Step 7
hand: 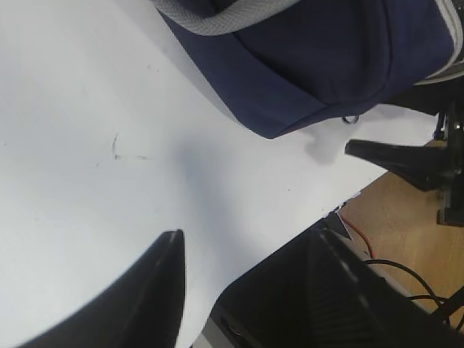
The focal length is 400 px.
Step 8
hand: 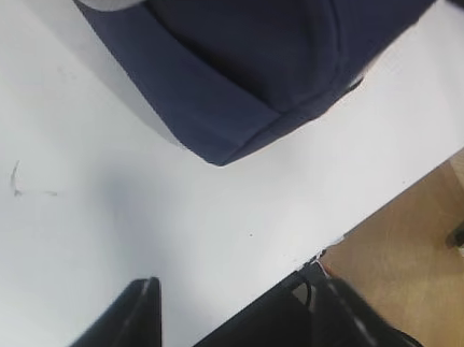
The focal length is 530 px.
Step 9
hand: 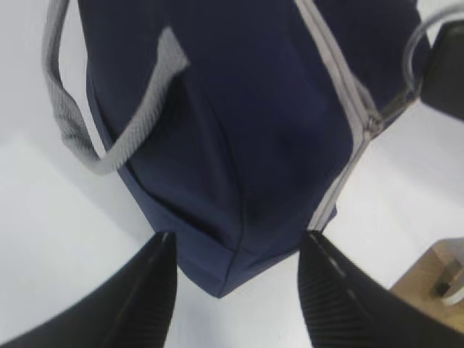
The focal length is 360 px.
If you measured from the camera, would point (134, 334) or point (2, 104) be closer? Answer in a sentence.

It's point (134, 334).

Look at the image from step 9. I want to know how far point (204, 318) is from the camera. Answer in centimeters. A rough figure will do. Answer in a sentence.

It's roughly 34 centimetres from the lens.

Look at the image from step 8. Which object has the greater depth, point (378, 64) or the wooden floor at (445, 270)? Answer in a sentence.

It's the wooden floor at (445, 270).

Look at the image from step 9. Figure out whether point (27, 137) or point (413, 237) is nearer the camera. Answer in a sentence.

That would be point (27, 137).

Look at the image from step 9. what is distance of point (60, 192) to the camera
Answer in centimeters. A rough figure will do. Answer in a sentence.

It's roughly 33 centimetres from the lens.

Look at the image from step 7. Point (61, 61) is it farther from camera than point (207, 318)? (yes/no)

No.

